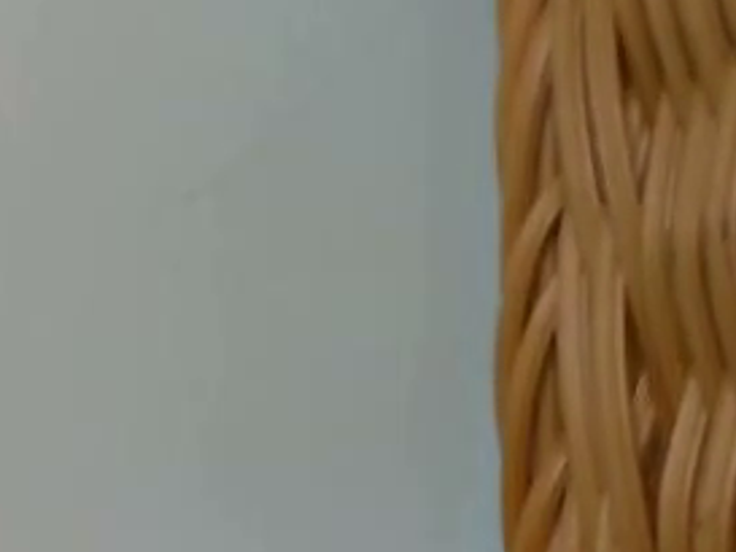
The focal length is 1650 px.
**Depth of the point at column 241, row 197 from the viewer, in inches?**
approximately 12.5 in

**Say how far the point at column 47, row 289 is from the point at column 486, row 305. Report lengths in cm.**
approximately 10.1 cm

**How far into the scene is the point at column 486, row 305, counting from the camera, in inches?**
approximately 13.8 in

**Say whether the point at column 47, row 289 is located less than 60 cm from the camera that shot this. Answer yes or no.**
yes

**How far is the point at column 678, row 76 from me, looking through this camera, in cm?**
approximately 15.2 cm

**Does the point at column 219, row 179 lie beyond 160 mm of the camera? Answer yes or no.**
yes

